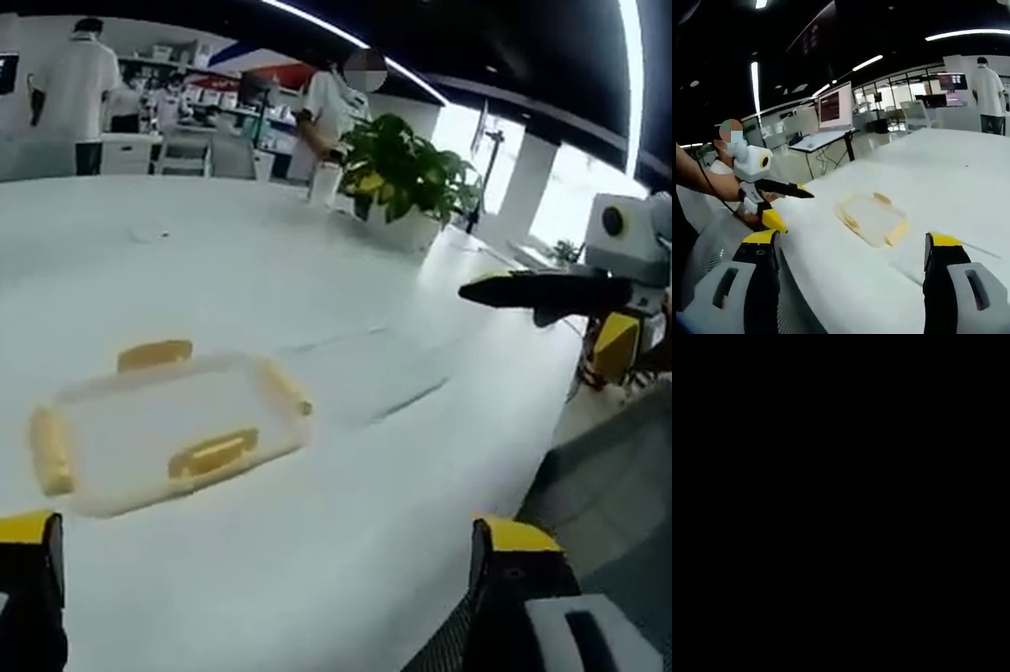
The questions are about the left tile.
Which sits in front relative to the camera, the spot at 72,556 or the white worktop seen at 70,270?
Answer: the spot at 72,556
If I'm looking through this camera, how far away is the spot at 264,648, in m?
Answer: approx. 0.131 m
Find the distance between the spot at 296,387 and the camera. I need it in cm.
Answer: approx. 29.6 cm
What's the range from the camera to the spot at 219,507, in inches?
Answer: approx. 7.7 in
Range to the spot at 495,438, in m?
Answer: approx. 0.355 m
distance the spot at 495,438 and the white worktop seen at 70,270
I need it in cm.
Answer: approx. 53.3 cm
